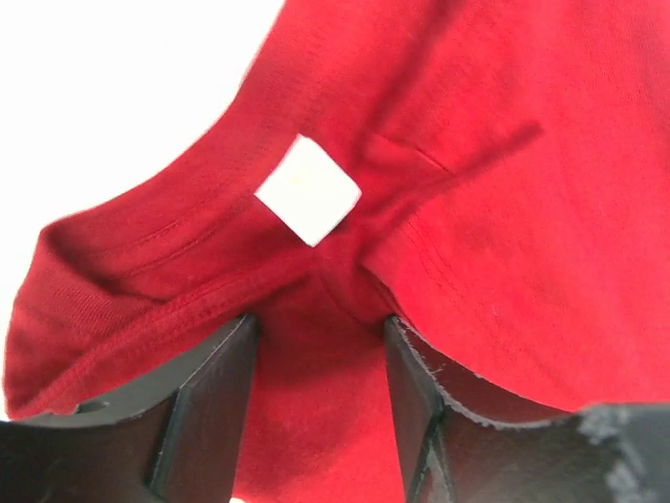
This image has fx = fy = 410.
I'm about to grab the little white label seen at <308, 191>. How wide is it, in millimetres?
It's about 26 millimetres across.

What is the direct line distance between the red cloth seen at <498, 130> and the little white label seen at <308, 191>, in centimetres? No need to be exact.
Around 6 centimetres, point to point.

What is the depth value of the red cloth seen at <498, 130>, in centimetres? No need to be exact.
The depth is 13 centimetres.

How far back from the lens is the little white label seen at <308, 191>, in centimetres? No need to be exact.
Looks like 13 centimetres.

